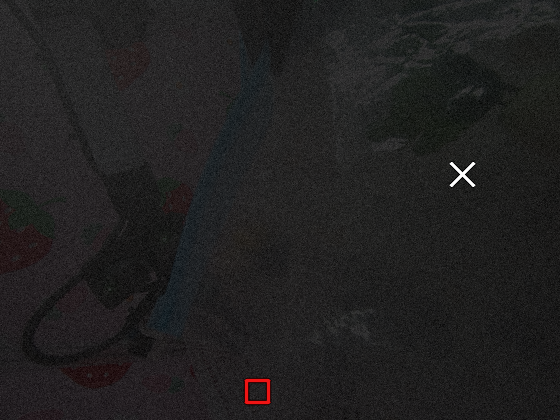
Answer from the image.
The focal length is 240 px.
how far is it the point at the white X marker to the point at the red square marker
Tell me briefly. Best guess: 35.7 cm.
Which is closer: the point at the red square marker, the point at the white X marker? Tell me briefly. The point at the white X marker is closer to the camera.
